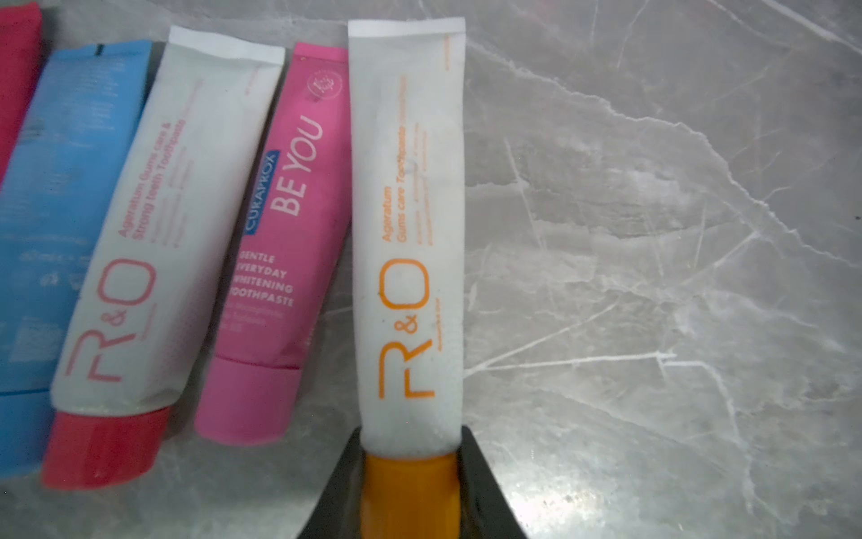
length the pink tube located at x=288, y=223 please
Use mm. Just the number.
145

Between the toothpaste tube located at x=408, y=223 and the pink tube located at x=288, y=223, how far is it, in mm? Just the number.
45

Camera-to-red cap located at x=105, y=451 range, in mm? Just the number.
89

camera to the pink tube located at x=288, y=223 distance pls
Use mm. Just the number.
106

